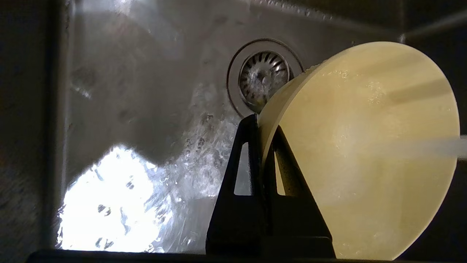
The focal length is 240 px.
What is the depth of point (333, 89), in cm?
15.7
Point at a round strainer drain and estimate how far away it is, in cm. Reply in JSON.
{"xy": [263, 77], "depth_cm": 31.0}
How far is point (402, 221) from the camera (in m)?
0.139
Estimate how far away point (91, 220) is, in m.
0.251
